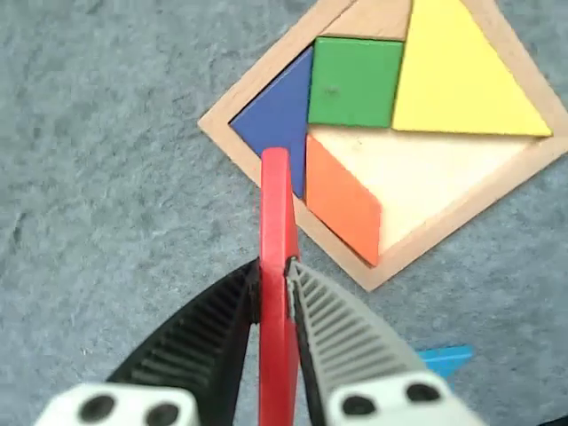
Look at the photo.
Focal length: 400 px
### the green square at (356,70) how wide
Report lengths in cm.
About 3.5cm.

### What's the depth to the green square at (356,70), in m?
About 0.163m.

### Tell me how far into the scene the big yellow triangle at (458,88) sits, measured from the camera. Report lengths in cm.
About 16.6cm.

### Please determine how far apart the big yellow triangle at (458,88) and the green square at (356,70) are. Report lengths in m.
About 0.043m.

